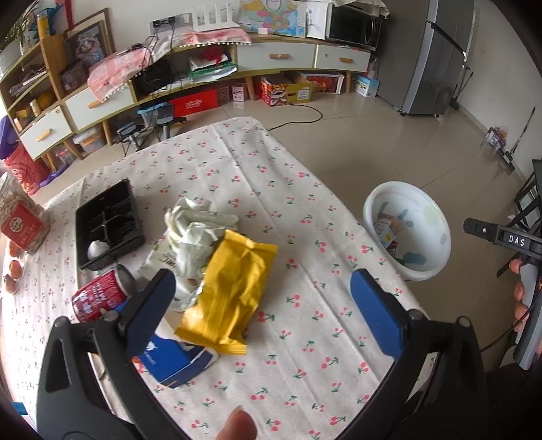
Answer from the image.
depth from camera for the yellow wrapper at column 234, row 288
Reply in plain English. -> The depth is 18.9 cm.
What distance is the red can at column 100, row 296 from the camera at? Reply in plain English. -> 15.7 cm from the camera.
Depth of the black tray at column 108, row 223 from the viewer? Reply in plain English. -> The black tray at column 108, row 223 sits about 23.6 cm away.
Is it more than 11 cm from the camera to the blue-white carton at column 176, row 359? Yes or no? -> Yes
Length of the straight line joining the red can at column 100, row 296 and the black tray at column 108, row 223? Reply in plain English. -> About 11.7 cm, straight-line.
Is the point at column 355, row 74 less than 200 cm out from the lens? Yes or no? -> Yes
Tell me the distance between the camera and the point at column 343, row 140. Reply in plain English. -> 91.7 cm or so.
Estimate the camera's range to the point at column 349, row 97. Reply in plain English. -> The camera is 124.8 cm from the point at column 349, row 97.
